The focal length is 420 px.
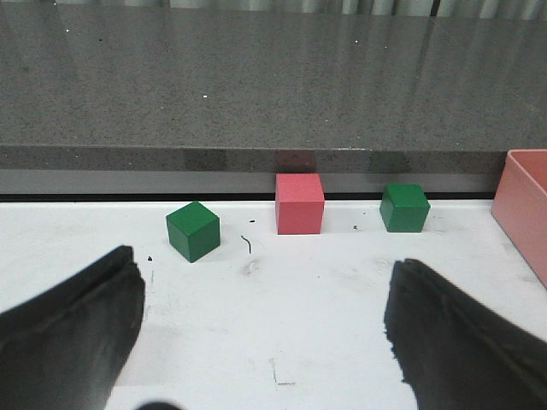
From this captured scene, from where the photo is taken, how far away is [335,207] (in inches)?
24.53

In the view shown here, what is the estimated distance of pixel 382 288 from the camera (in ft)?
1.67

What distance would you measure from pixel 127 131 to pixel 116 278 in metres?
0.53

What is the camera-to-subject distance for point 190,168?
1.935 feet

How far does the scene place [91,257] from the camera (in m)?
0.53

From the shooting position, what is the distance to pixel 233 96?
68.5cm

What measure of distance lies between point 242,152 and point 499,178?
38.2 cm

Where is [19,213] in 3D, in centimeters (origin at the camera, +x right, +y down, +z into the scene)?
(-35.6, 3.8, 59.0)

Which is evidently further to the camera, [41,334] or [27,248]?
[27,248]

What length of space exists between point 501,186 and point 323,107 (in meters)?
0.28

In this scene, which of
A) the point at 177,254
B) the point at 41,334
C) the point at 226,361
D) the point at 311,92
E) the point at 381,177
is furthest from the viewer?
the point at 311,92

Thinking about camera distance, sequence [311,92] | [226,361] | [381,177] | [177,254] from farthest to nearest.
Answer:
[311,92], [381,177], [177,254], [226,361]

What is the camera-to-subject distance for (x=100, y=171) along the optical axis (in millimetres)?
587

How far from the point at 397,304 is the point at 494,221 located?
1.901ft

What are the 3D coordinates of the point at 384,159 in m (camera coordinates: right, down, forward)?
(0.155, -0.038, 0.591)

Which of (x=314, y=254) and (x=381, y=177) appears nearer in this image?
(x=314, y=254)

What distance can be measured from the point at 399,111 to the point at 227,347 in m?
0.44

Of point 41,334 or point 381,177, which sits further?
point 381,177

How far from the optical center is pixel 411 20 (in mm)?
1051

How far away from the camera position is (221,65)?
785 mm

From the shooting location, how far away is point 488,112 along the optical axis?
0.68 metres

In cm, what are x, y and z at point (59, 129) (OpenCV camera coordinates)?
(-29.7, -7.8, 58.4)

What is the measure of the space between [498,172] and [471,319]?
0.61 metres
